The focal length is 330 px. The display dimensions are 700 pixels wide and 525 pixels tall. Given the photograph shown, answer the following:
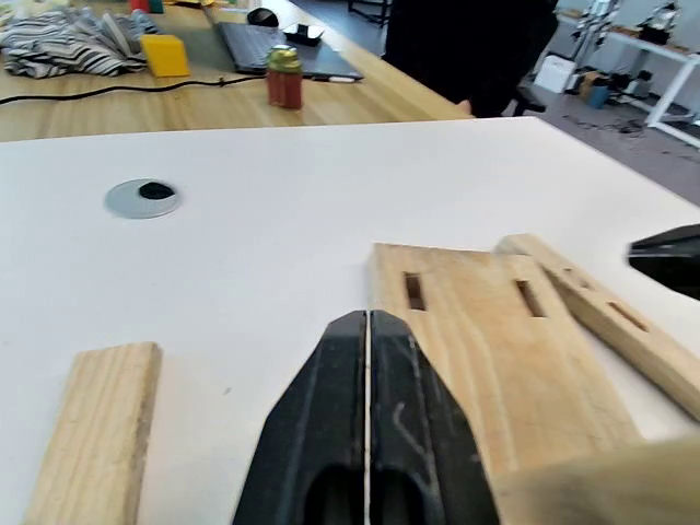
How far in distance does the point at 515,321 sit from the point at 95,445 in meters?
0.24

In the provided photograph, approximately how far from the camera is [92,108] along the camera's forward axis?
405mm

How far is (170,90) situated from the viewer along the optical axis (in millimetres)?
471

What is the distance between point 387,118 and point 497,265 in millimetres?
377

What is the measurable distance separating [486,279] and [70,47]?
0.64m

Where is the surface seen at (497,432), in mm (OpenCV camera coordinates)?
(69, 73, 169)

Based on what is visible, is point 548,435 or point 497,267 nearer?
point 548,435

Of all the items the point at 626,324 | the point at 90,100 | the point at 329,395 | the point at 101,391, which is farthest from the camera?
the point at 90,100

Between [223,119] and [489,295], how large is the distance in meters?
0.41

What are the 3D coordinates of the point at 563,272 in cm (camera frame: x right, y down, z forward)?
(17.2, -1.3, 28.1)

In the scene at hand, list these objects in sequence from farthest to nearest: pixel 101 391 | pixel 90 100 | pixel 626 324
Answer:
pixel 90 100 > pixel 626 324 > pixel 101 391

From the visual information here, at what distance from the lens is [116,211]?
27.5cm

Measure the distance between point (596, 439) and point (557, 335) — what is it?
0.221ft

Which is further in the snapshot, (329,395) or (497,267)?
(497,267)

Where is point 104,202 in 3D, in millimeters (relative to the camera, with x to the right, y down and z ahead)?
(-216, -72, 280)

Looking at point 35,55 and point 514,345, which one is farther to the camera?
point 35,55

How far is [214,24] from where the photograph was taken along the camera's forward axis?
0.70m

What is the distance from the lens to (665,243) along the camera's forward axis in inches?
5.71

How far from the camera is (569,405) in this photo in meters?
0.19

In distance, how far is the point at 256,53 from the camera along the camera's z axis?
23.90 inches

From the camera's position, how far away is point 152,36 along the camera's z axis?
0.48 meters

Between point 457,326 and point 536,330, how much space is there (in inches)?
2.15

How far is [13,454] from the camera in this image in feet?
0.50
